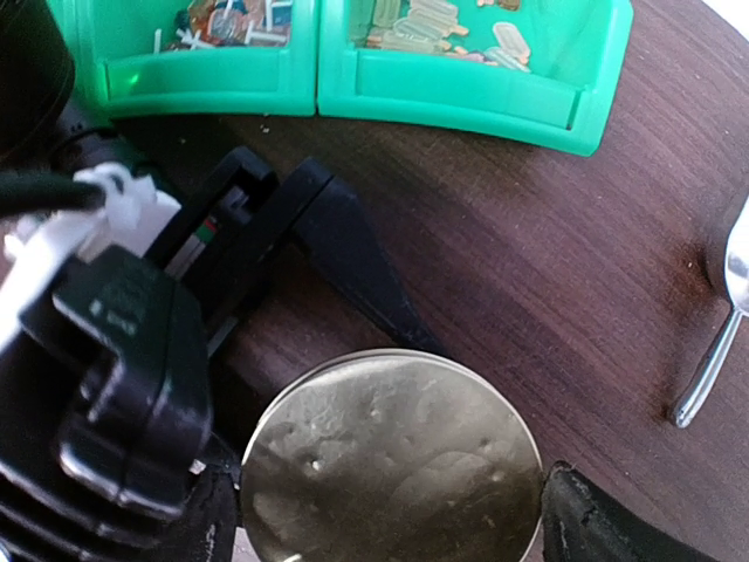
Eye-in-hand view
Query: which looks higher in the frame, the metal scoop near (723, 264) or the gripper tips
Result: the metal scoop near (723, 264)
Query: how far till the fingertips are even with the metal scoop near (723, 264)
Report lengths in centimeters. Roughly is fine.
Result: 7 cm
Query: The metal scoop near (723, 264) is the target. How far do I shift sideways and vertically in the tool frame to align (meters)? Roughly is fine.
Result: 0.16 m to the right, 0.04 m up
